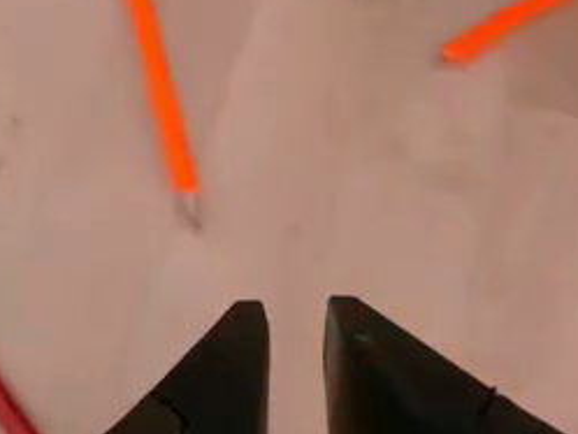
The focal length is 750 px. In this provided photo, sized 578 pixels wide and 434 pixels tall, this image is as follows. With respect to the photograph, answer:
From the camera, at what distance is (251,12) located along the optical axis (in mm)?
276

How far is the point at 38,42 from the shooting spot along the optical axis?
26.3 cm

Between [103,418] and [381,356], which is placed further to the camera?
[103,418]

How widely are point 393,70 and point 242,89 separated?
2.16 inches

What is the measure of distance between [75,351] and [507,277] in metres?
0.142

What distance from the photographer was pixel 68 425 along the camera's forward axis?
0.223 m

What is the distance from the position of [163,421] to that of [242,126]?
0.199 metres

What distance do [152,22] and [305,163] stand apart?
0.075m

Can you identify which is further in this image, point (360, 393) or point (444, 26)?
point (444, 26)

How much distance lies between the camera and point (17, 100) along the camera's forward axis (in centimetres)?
25.5

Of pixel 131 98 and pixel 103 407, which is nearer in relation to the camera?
pixel 103 407

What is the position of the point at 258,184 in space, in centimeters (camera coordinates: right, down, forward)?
(-1.1, -1.1, 25.5)

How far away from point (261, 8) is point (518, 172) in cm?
10.9

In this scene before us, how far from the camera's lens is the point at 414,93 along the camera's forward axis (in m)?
0.273

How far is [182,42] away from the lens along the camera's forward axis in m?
0.269

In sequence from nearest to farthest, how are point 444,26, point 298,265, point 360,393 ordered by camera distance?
point 360,393 < point 298,265 < point 444,26

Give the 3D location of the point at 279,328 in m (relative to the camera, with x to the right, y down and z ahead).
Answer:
(-0.004, 0.035, 0.241)

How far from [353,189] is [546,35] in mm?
96

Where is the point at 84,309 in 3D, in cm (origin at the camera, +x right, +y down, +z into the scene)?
(-6.6, 3.0, 23.5)

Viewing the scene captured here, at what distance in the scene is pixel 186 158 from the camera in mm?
251

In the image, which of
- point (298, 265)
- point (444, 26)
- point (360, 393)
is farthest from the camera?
point (444, 26)

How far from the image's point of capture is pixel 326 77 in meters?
0.271

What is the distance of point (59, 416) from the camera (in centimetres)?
22.4
